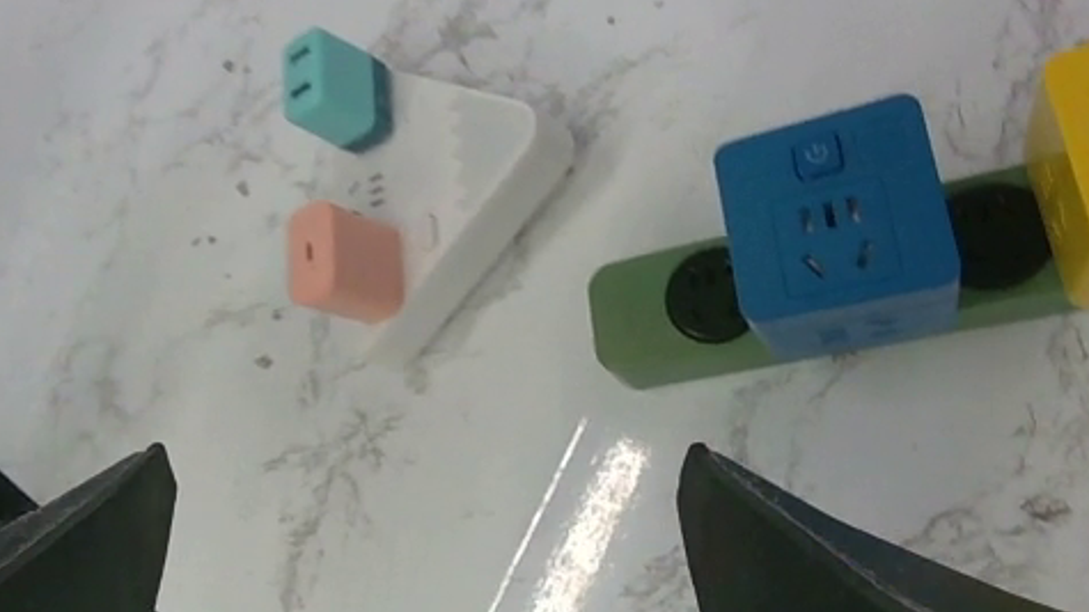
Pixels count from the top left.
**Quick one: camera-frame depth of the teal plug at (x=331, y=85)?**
Roughly 15 inches.

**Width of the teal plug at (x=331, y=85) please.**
Roughly 2 inches.

